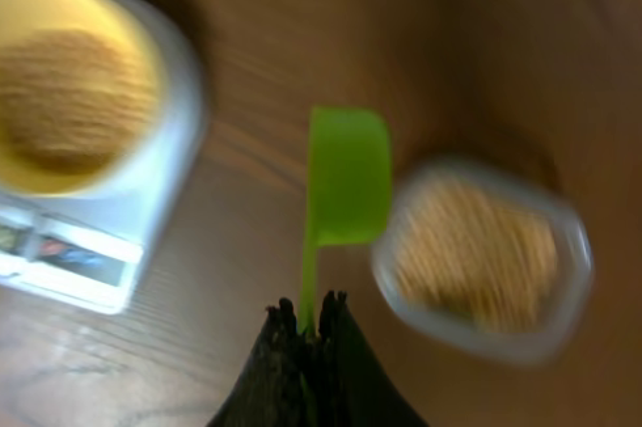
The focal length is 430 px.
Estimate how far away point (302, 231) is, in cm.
35.7
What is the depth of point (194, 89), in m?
0.320
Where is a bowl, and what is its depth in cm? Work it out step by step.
Position in the image: (431, 320)
Edges: (451, 343), (518, 178)
Size in the image = √((518 − 451)² + (343 − 178)²) = 178 px
Physical size ≈ 13.0 cm
Distance = focal length × physical size ÷ size in the image = 430 × 13.0 ÷ 178 = 31.4 cm
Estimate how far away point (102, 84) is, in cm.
27.8
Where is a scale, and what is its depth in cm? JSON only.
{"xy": [59, 248], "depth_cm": 30.6}
